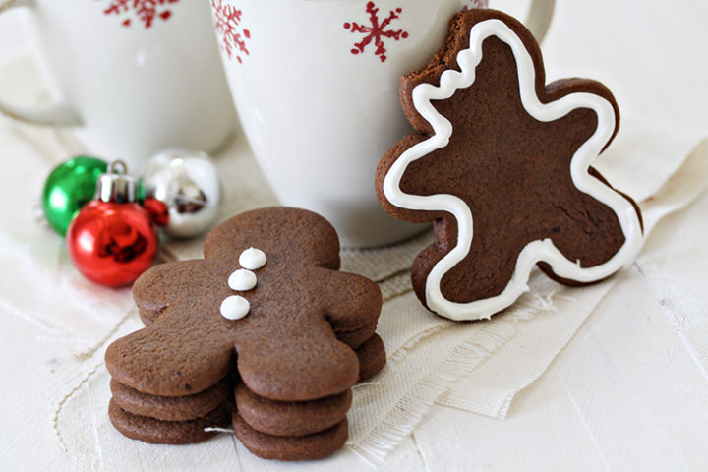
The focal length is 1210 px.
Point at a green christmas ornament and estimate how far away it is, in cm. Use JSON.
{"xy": [70, 190], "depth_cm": 41.4}
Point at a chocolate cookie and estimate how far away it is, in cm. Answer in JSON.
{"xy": [505, 171], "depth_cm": 36.2}
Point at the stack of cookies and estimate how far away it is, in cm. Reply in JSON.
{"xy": [249, 341], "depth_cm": 32.6}
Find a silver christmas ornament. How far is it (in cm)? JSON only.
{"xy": [182, 192], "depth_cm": 40.8}
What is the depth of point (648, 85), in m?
0.48
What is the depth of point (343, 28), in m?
0.35
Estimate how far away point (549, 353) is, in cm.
34.9
